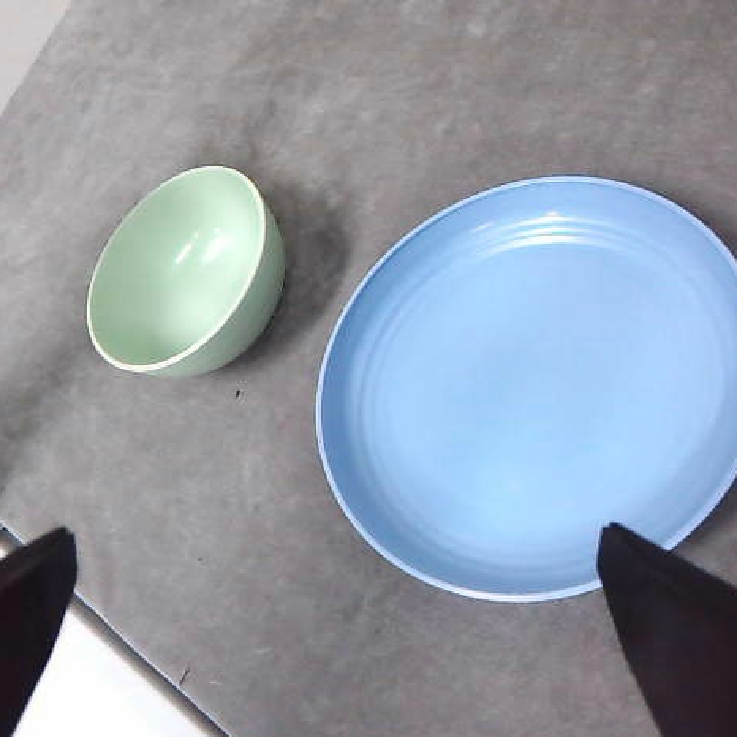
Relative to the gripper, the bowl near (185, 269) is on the left.
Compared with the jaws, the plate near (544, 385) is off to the right.
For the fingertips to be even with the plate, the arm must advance 20.1 cm.
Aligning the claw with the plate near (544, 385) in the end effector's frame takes 9.5 cm to the right and 5.0 cm down.
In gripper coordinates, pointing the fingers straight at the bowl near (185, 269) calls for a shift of 10.3 cm to the left and 3.5 cm down.
